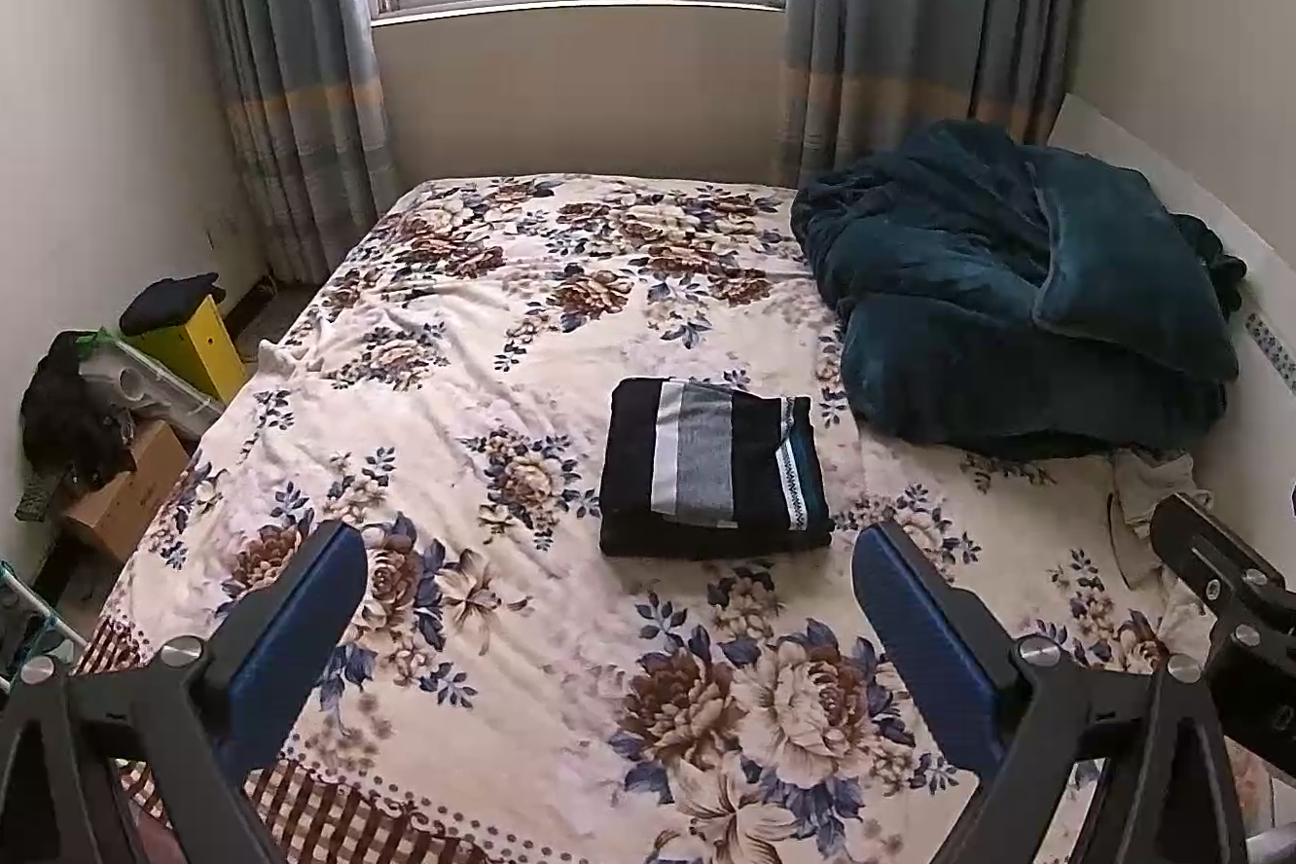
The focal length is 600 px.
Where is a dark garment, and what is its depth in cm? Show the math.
Pixel: (711, 473)
Endpoints: (604, 466), (819, 473)
Span in pixels = √((819 - 604)² + (473 - 466)²) = 215 px
Physical span ≈ 29.1 cm
Depth = focal length × physical span / span in pixels = 600 × 29.1 / 215 = 81.2 cm
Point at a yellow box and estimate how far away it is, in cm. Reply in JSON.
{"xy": [198, 350], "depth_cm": 149.3}
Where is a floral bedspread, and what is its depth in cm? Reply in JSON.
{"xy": [544, 745], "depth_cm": 54.6}
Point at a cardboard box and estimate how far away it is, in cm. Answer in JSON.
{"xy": [112, 517], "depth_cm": 108.9}
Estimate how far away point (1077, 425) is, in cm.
72.9
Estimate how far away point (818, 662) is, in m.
0.62
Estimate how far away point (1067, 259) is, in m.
0.73
